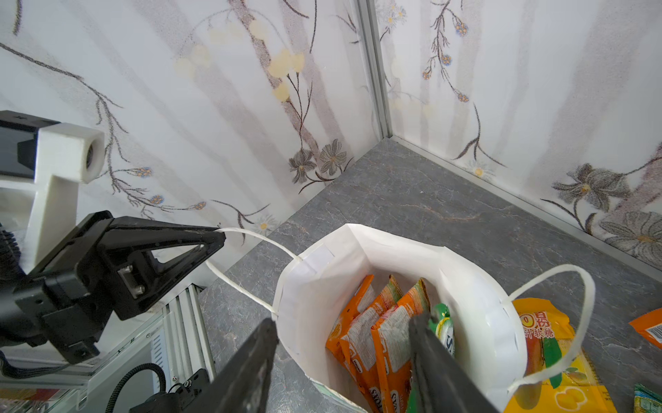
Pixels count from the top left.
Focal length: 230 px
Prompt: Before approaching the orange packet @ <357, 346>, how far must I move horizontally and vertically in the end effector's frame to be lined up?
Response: You'd move 25 mm right and 198 mm down.

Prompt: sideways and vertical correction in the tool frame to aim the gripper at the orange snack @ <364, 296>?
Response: Shift 37 mm right and 172 mm down.

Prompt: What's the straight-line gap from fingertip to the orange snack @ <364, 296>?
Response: The gap is 249 mm.

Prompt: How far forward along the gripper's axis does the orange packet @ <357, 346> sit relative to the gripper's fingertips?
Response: 125 mm in the pointing direction.

